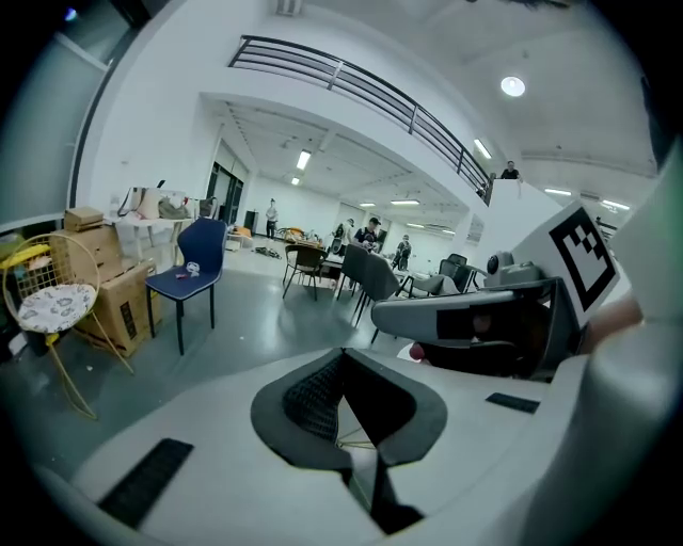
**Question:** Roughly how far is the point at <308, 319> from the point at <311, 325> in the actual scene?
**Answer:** 11 cm.

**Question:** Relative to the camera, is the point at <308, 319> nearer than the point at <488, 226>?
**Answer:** Yes.

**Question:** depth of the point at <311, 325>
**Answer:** 160 cm.

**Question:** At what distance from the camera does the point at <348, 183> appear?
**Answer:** 476 cm.

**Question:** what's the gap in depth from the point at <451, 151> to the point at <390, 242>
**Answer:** 280 cm.

